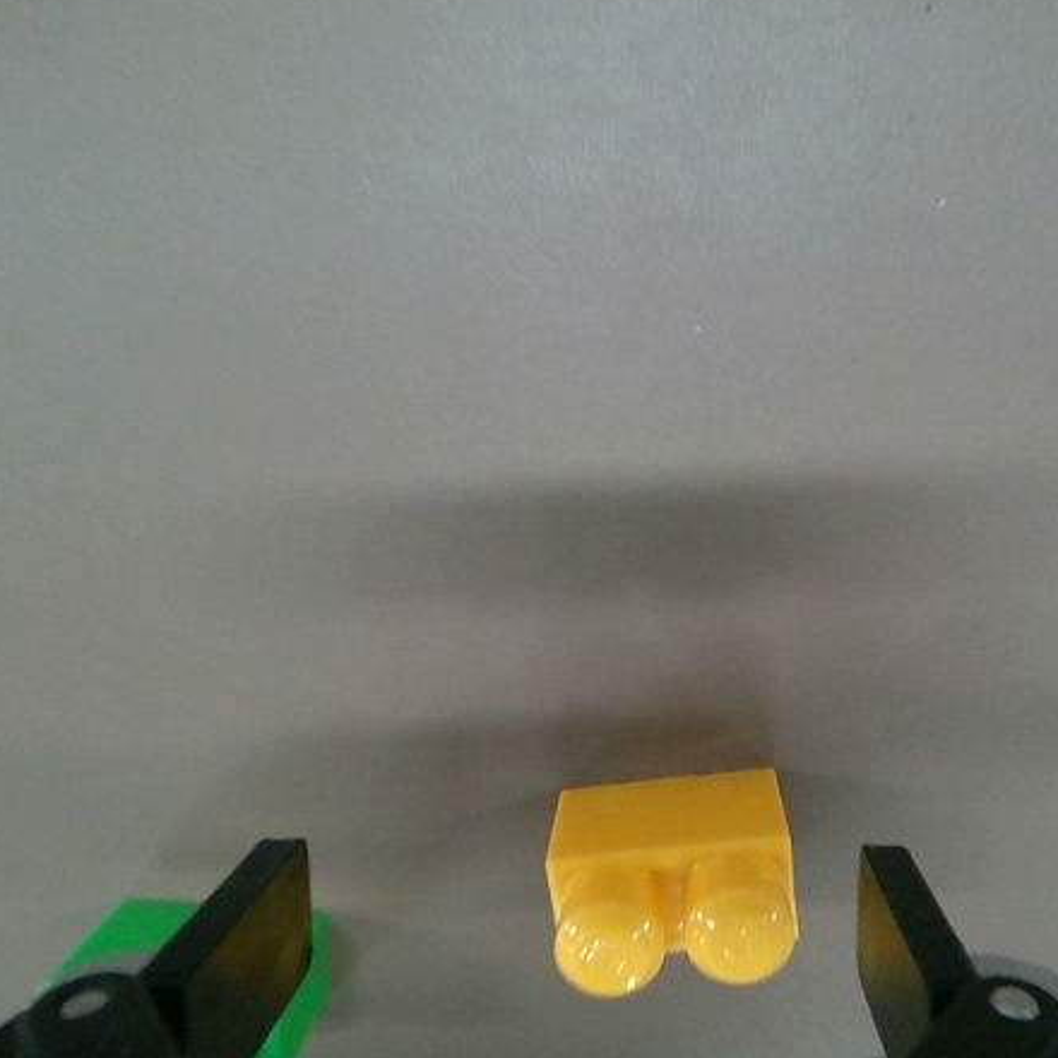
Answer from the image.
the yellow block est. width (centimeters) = 6
